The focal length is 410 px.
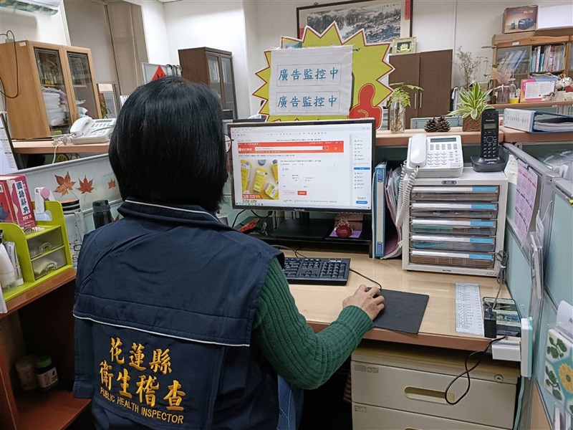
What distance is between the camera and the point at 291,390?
99 cm

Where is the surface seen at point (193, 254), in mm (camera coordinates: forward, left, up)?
(733, 166, -71)

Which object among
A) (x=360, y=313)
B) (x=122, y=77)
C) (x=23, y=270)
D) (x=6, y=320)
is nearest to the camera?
(x=360, y=313)

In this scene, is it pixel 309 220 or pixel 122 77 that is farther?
pixel 122 77

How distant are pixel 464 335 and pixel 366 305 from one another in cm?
24

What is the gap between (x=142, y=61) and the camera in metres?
5.21

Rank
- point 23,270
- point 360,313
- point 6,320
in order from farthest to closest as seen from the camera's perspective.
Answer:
point 6,320 → point 23,270 → point 360,313

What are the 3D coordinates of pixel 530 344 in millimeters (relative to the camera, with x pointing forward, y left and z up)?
(848, -505, -268)

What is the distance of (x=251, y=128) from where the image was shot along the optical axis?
1548 millimetres

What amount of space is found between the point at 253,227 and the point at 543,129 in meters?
1.09

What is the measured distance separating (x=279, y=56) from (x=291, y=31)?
4.44m

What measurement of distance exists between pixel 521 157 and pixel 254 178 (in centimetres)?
91

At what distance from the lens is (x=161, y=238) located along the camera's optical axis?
30.0 inches

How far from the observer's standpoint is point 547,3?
4.58 metres

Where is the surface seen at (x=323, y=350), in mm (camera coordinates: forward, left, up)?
(868, -78, -288)

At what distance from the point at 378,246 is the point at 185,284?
0.90 m

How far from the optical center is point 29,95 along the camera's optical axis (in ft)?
11.5

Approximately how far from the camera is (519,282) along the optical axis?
1.05 metres

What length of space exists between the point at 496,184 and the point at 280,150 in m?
0.73

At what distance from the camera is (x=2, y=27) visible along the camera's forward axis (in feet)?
11.6

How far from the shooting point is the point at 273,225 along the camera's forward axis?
173cm

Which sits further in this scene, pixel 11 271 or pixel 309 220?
pixel 309 220
